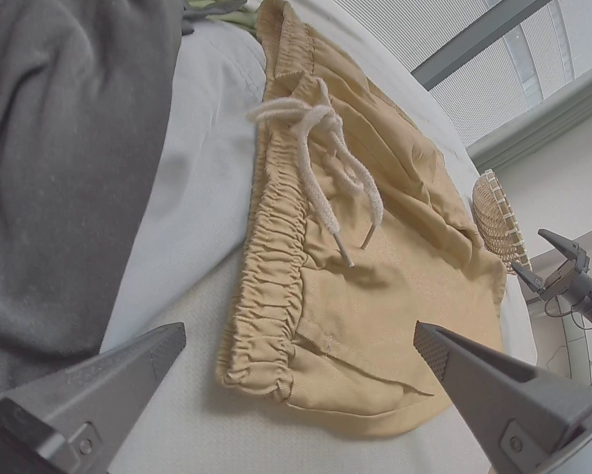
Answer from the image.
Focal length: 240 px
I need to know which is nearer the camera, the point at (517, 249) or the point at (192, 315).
the point at (192, 315)
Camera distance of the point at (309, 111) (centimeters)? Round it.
approx. 12 centimetres
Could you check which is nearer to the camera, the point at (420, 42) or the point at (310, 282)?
the point at (310, 282)
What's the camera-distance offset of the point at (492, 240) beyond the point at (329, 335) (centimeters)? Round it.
approx. 33 centimetres
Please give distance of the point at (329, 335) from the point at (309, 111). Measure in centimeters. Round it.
approx. 12 centimetres
